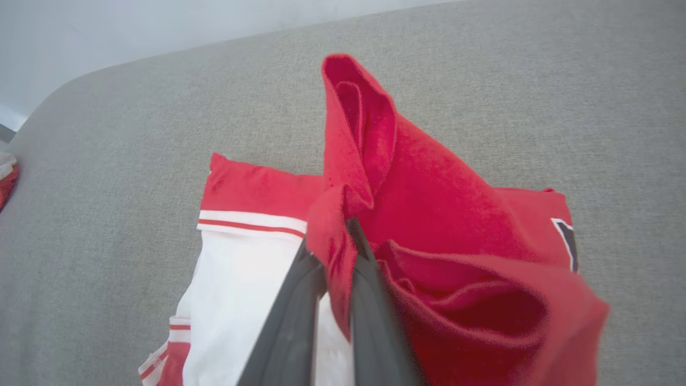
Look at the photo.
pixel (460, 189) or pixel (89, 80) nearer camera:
pixel (460, 189)
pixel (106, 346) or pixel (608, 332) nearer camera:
pixel (608, 332)
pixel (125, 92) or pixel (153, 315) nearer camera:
pixel (153, 315)
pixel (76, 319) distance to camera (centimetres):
22.4
